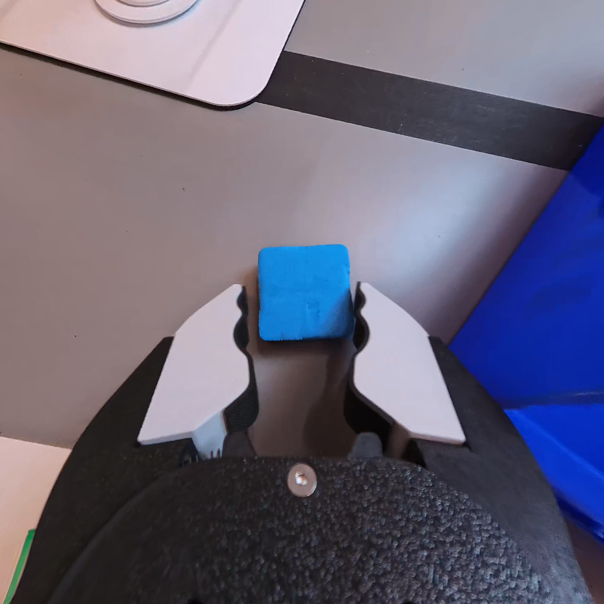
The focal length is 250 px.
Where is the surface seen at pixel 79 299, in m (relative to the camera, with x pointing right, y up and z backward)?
(-0.134, 0.001, -0.153)

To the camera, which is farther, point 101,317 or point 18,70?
point 18,70

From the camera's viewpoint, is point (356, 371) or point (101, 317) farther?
point (101, 317)

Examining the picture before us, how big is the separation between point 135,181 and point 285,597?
0.208 m

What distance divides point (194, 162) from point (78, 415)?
0.167 meters

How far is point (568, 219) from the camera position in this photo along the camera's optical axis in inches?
4.83

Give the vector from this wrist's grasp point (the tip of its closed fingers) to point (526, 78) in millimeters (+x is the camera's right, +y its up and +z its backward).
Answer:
(160, 150, -36)

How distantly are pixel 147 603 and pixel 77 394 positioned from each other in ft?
0.488

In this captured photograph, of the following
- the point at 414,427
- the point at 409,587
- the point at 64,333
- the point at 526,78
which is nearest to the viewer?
the point at 409,587

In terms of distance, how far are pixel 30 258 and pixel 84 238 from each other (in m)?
0.034

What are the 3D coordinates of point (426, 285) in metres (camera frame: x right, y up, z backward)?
(0.075, 0.010, -0.154)

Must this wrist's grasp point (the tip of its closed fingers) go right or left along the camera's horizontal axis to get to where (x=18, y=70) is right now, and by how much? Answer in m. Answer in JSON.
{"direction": "left", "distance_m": 0.204}

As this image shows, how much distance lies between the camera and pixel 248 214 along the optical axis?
163 mm

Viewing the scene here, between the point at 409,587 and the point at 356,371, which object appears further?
the point at 356,371

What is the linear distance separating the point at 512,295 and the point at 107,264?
0.717 ft

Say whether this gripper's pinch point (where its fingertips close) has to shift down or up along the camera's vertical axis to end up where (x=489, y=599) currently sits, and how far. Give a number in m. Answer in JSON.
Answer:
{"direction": "down", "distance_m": 0.051}

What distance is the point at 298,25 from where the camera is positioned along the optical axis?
0.620 ft

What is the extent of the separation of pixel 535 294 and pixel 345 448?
0.369 feet

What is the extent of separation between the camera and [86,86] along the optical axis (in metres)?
0.180

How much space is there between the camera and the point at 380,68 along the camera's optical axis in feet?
0.598

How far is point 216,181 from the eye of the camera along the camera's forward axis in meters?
0.167

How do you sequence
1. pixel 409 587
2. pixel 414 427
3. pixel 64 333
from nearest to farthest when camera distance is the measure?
pixel 409 587 → pixel 414 427 → pixel 64 333

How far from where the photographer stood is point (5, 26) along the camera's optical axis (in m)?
0.184

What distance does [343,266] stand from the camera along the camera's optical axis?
0.134m

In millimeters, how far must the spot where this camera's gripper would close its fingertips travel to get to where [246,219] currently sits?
60

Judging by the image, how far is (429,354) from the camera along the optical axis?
83 mm

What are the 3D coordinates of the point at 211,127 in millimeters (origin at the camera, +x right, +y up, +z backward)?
(-62, 120, -174)
